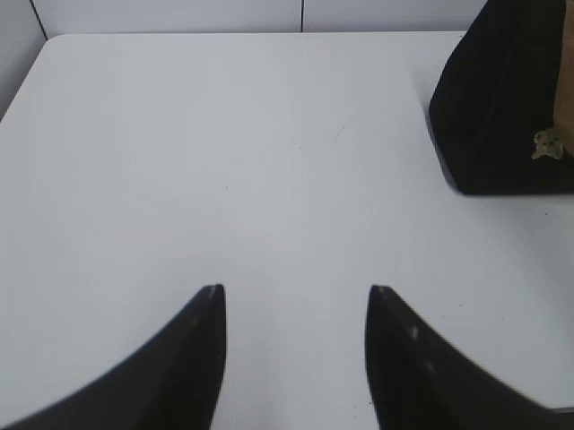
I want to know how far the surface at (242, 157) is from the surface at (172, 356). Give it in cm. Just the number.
39.4

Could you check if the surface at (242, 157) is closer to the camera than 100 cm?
Yes

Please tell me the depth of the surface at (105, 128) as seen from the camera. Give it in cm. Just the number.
49.0

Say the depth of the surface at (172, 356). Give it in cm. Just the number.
8.2

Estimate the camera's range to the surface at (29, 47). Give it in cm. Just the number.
59.0

